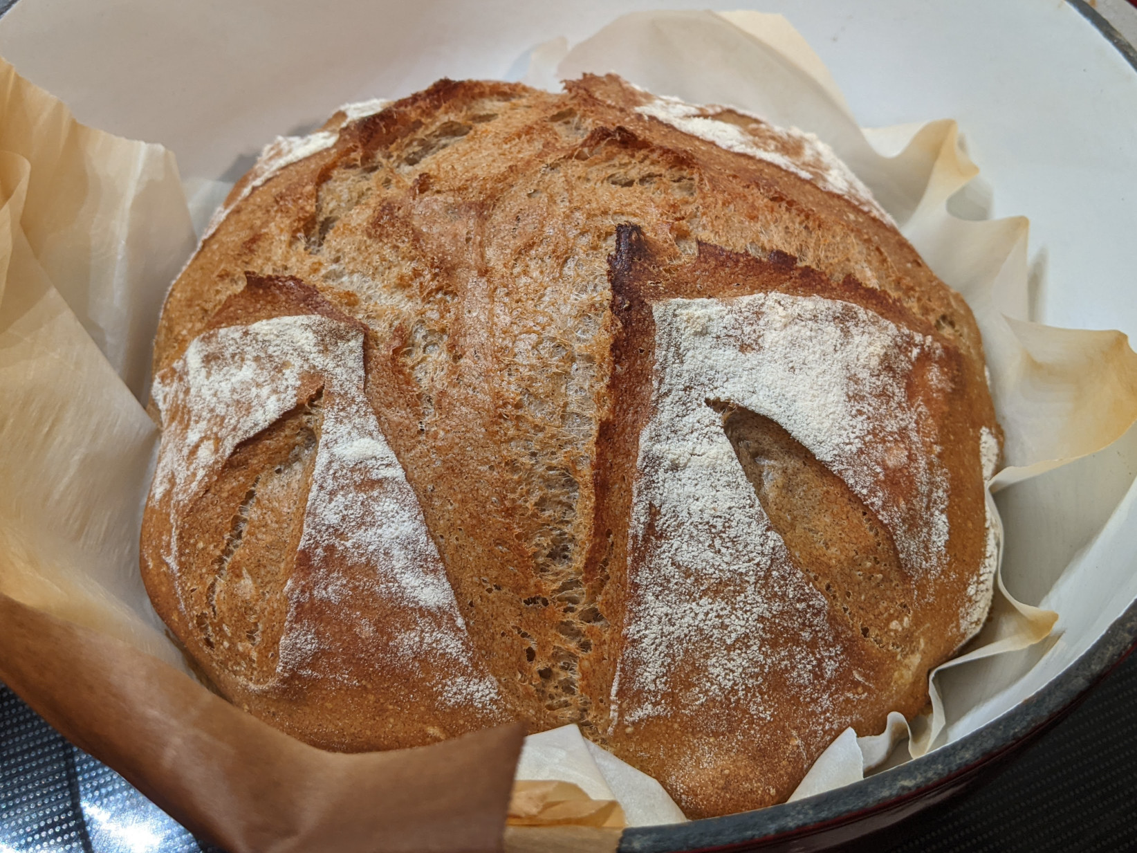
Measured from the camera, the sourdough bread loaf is 32 cm away.
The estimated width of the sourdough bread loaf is 22 cm.
